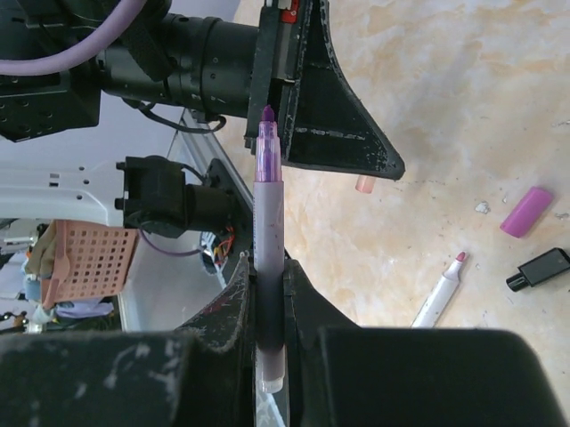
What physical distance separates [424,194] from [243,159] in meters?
0.288

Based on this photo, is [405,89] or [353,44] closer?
[405,89]

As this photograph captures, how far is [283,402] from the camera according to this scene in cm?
6.2

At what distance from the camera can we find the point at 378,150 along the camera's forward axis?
0.226m

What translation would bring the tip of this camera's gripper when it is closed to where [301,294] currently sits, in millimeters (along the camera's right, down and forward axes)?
(8, 2, -49)

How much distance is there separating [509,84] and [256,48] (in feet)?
0.543

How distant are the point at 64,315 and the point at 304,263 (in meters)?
2.154

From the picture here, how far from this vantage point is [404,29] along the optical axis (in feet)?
0.966

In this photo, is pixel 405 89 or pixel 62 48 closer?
pixel 62 48

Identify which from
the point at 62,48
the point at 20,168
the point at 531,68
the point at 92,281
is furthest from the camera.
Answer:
the point at 92,281

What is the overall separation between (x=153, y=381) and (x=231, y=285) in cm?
7.9

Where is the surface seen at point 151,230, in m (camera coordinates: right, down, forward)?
(-0.156, 0.017, 0.407)

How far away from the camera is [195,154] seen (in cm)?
62.5

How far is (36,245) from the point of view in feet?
2.400

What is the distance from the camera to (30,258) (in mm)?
728

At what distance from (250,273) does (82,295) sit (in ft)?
2.932

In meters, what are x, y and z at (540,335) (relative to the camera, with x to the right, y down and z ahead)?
(0.146, 0.068, 0.197)

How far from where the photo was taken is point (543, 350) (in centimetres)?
19.6

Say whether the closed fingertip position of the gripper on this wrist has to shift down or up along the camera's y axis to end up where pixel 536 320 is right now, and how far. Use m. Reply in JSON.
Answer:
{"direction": "down", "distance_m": 0.040}

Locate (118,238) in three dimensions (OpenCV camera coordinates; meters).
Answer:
(-0.393, 0.053, 0.821)

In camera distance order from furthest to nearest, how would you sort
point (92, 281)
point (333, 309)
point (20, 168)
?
point (92, 281) → point (20, 168) → point (333, 309)

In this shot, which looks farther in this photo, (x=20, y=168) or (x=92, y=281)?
(x=92, y=281)

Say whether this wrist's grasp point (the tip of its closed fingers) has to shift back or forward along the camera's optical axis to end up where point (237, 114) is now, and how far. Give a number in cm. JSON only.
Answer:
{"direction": "forward", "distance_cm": 7.3}

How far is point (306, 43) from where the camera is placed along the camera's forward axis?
19.3cm

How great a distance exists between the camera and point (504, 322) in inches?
8.38

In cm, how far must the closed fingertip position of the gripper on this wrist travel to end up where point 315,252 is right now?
21.0

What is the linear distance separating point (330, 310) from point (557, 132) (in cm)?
19.9
